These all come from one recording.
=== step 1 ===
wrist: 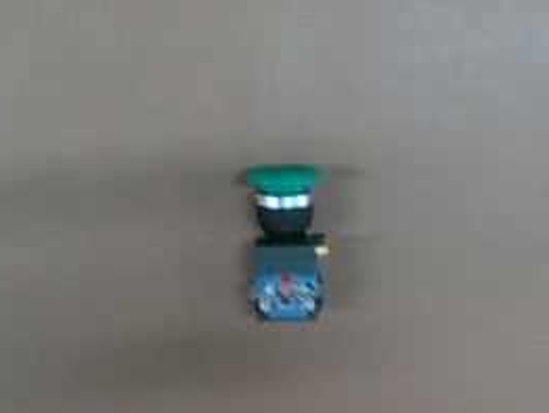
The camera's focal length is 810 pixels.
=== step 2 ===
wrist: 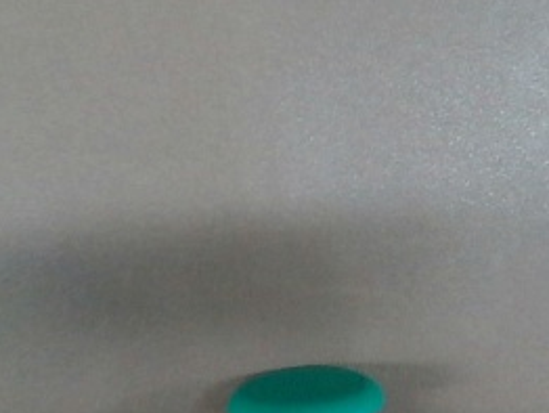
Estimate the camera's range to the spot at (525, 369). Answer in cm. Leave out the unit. 20.9
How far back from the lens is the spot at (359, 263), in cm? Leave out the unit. 21.4
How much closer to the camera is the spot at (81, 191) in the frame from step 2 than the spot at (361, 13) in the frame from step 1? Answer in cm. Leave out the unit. 19.8
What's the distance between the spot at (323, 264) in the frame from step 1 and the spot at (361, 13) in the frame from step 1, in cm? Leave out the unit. 13.3
